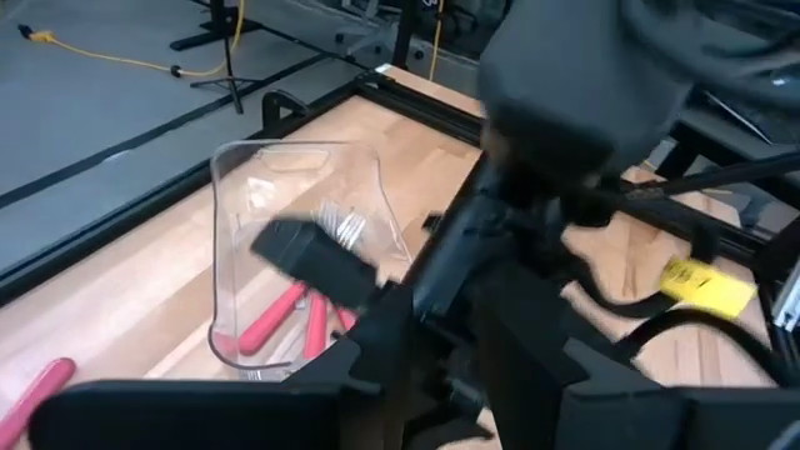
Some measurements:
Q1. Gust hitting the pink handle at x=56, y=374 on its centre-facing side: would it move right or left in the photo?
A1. Left

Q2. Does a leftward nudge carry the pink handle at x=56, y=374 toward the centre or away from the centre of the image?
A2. Away from the centre

